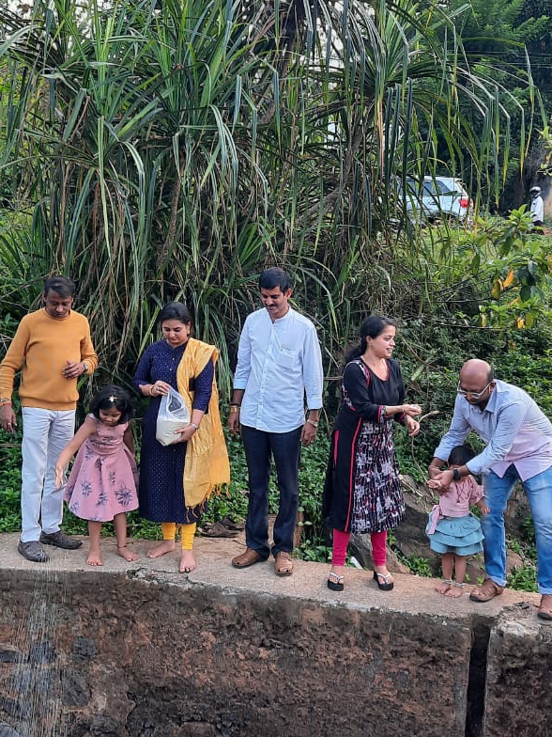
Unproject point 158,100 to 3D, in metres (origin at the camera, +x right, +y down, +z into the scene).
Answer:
(-0.62, -1.41, 4.41)

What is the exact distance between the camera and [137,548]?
412 cm

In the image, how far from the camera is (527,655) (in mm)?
3452

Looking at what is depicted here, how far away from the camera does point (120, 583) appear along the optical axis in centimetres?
384

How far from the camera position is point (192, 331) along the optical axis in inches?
177

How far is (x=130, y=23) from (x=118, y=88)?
2.17 feet

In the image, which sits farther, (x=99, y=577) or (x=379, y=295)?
(x=379, y=295)

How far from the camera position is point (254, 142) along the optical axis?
4429mm

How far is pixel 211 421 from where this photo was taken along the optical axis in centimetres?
398

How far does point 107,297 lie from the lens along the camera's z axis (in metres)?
4.44

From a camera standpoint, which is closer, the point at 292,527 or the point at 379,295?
the point at 292,527

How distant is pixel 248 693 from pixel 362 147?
293 centimetres

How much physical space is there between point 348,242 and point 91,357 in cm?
174

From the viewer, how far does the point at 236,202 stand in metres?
4.65

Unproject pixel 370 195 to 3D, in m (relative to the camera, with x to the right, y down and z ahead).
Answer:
(0.53, -0.98, 4.79)

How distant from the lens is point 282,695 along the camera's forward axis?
12.4ft

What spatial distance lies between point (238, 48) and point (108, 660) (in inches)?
128

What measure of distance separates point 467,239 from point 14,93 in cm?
304

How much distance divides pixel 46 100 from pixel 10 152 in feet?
2.34

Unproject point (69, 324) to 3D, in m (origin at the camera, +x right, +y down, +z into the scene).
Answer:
(-0.98, -0.21, 4.02)

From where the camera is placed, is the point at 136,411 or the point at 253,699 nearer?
the point at 253,699
